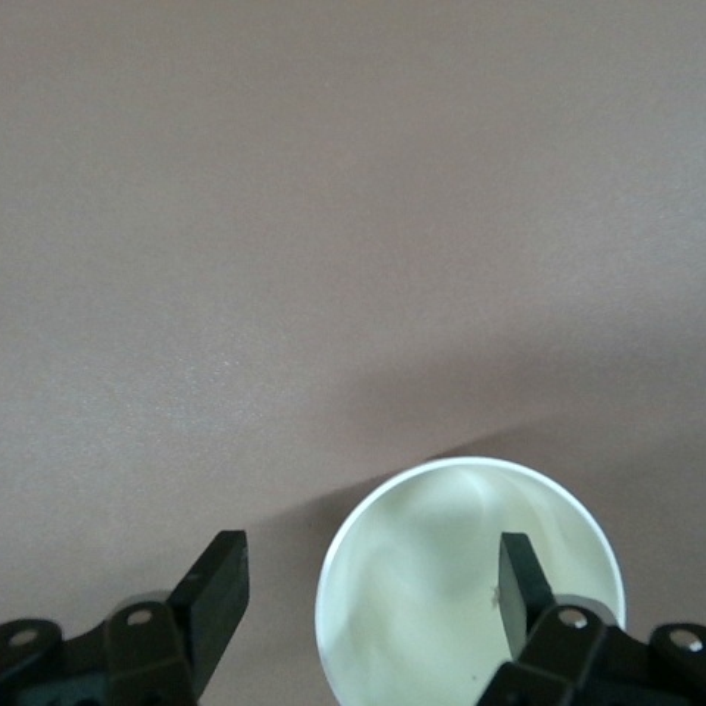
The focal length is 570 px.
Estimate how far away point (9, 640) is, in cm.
10.1
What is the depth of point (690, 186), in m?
0.236
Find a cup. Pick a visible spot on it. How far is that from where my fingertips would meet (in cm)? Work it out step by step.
Where the fingertips would meet: pixel (371, 575), depth ≈ 16.4 cm
Cup: pixel (408, 617), depth ≈ 20.0 cm
Forward = object depth − fingertip depth = 20.0 − 16.4 = 3.6 cm
Right of the fingertips ≈ 1.0 cm
Down from the fingertips ≈ 2.9 cm
Straight-line distance = √(forward² + right² + down²) = √(3.6² + 1.0² + 2.9²) = 4.7 cm
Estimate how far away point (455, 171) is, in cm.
23.2
